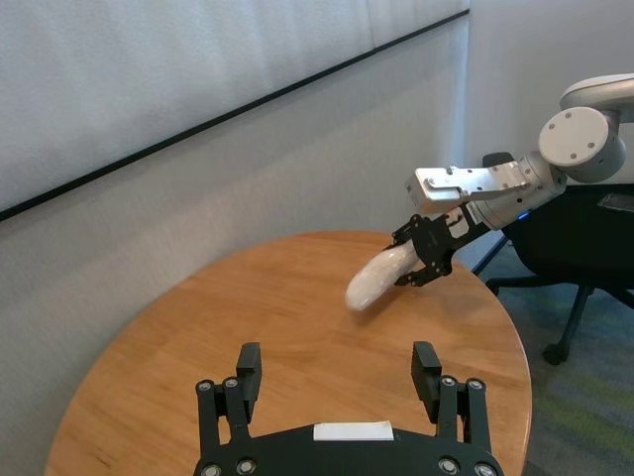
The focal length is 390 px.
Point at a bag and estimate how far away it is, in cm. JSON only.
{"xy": [381, 281], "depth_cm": 51.2}
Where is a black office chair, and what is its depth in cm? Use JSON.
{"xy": [575, 258], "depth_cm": 98.5}
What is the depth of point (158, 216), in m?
0.67
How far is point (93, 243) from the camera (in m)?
0.61
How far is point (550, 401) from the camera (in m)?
1.13
